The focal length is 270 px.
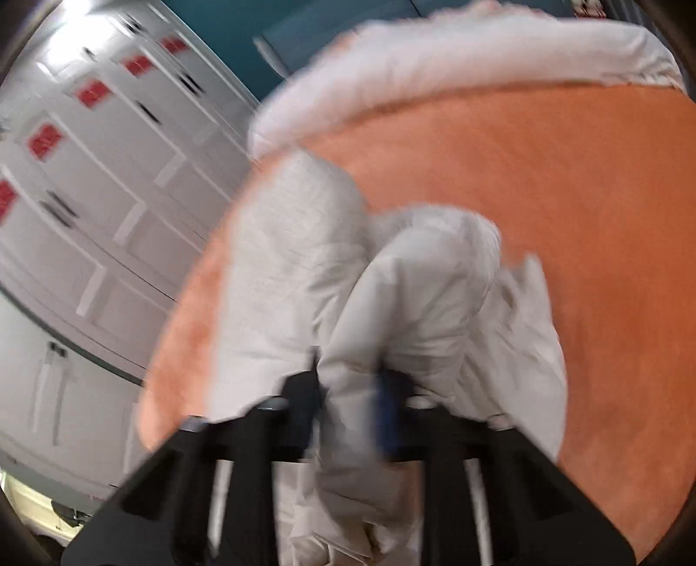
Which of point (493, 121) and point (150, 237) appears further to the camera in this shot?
point (150, 237)

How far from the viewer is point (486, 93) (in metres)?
0.449

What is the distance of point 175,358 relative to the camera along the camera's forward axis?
51.0 centimetres

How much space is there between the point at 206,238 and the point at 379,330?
1520 millimetres

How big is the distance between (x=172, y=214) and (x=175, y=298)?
0.451 m

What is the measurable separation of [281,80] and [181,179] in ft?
3.218

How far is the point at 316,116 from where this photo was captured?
28.84 inches

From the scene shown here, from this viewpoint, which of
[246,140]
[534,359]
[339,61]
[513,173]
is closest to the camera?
[534,359]

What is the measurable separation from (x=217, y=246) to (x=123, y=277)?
0.749m

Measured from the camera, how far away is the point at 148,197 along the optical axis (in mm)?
1046

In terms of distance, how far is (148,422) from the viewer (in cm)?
44.8

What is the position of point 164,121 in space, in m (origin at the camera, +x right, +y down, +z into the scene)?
(-1.059, -0.937, 1.054)

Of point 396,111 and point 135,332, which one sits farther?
point 135,332

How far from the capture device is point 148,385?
0.537 metres

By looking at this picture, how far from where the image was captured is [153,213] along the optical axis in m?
1.076

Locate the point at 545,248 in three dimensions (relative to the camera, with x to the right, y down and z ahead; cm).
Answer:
(21.2, -3.8, 22.8)

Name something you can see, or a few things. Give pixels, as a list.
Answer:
- jacket (404,313)

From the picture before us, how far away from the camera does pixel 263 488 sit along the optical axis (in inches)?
1.75
